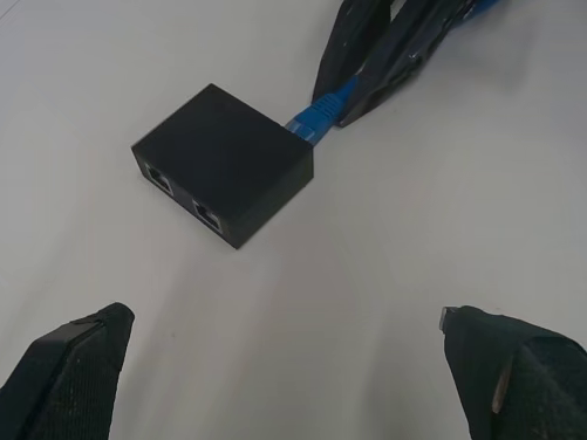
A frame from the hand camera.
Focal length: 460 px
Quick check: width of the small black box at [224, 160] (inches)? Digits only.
2.3

